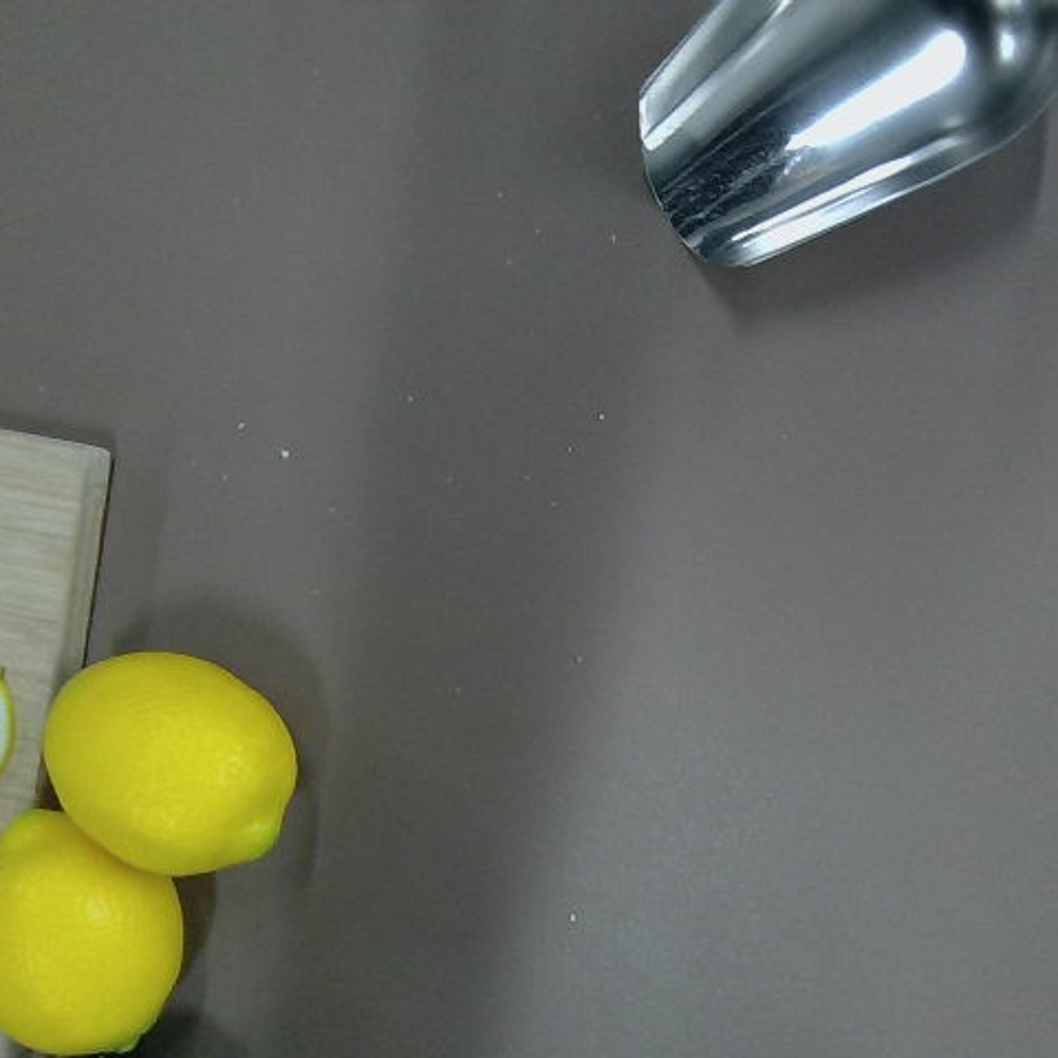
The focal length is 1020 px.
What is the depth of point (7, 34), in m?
0.38
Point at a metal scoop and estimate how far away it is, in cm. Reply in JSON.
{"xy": [794, 115], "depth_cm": 32.5}
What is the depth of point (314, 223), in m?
0.37
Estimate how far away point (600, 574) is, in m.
0.36
